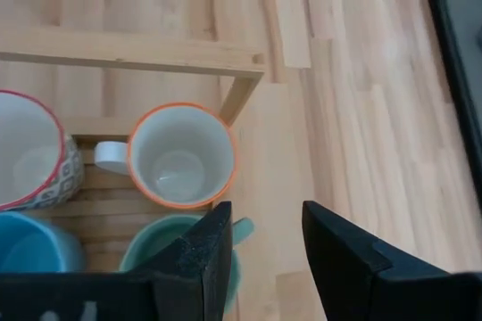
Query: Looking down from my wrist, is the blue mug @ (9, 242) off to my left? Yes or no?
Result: Yes
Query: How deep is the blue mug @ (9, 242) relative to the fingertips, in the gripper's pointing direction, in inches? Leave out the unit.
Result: 4.7
